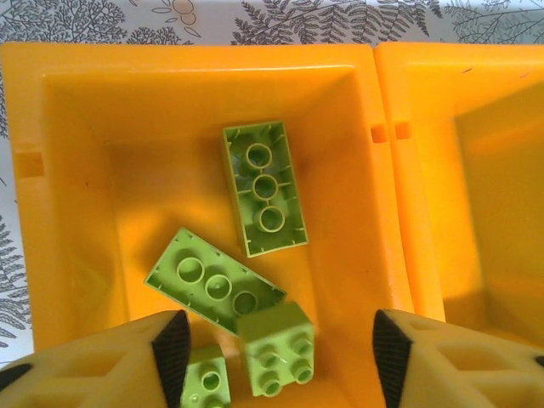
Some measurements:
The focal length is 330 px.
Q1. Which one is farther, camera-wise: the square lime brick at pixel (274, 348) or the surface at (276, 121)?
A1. surface at (276, 121)

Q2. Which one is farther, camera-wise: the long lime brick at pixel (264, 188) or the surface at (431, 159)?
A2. surface at (431, 159)

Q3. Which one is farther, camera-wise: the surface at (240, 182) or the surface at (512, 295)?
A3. surface at (512, 295)

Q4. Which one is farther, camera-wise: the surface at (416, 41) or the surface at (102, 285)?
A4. surface at (416, 41)

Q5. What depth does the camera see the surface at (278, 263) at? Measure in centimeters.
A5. 18.3

